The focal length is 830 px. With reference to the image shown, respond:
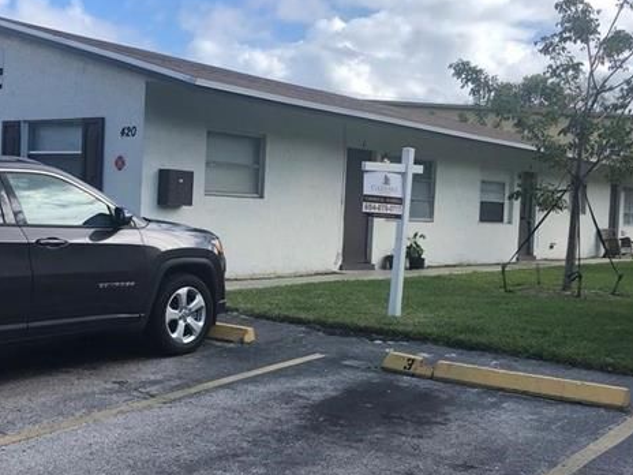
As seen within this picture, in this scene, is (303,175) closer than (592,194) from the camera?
Yes

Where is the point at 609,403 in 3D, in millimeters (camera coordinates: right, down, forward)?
(2184, 1240, 6287)

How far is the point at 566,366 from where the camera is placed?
7.63 m

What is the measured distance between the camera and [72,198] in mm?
6785

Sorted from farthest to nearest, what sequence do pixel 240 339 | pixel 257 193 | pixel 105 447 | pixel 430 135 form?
pixel 430 135
pixel 257 193
pixel 240 339
pixel 105 447

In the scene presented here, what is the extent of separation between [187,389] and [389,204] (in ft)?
13.6

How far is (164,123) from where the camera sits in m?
12.0

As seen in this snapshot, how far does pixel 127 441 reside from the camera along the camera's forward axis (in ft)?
16.9

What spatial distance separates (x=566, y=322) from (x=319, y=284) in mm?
4209

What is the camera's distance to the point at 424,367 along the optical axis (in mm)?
7172

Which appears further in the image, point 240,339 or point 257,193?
point 257,193

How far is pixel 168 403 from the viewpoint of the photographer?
6.05m

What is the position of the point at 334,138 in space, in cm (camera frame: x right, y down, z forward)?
(33, -179, 1508)

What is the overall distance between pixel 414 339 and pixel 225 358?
6.84ft

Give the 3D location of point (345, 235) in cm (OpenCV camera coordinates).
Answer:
(55, -4, 1569)

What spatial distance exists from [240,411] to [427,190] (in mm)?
12367

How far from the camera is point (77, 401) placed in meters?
6.02

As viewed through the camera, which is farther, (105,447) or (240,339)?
(240,339)

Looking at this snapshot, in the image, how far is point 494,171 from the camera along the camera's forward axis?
19.8m

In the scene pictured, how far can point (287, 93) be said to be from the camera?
45.6 ft

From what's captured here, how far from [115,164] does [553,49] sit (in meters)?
6.80

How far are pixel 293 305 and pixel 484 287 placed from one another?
4553mm

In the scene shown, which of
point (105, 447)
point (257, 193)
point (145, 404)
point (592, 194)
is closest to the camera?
point (105, 447)
